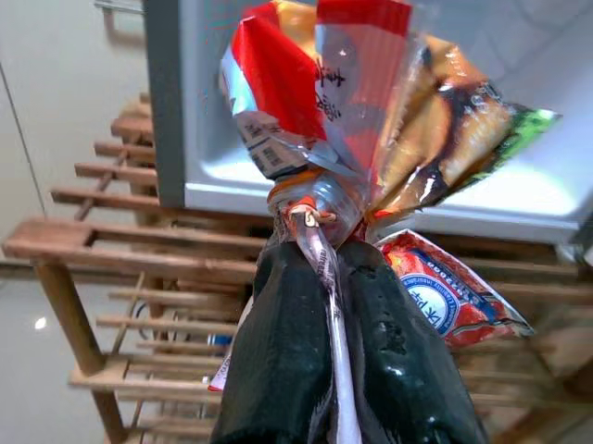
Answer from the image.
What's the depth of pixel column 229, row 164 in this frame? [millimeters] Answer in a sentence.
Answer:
In camera coordinates, pixel column 229, row 164 has a depth of 310 millimetres.
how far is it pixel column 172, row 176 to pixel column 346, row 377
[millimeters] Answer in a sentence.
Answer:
Measured point to point, pixel column 172, row 176 and pixel column 346, row 377 are 249 millimetres apart.
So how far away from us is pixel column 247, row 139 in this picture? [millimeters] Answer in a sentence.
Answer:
Measured from the camera, pixel column 247, row 139 is 95 millimetres away.
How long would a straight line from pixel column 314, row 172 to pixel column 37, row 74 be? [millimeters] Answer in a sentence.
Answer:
Going straight from pixel column 314, row 172 to pixel column 37, row 74 covers 768 millimetres.
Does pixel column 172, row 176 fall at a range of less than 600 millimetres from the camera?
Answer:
Yes.
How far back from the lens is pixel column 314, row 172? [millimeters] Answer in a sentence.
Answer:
The camera sees pixel column 314, row 172 at a depth of 90 millimetres.
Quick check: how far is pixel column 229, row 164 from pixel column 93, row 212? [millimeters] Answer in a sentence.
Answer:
A string stretched from pixel column 229, row 164 to pixel column 93, row 212 would measure 125 millimetres.
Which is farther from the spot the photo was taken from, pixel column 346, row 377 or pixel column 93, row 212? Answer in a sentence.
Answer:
Between pixel column 93, row 212 and pixel column 346, row 377, the one that lies farther from the camera is pixel column 93, row 212.
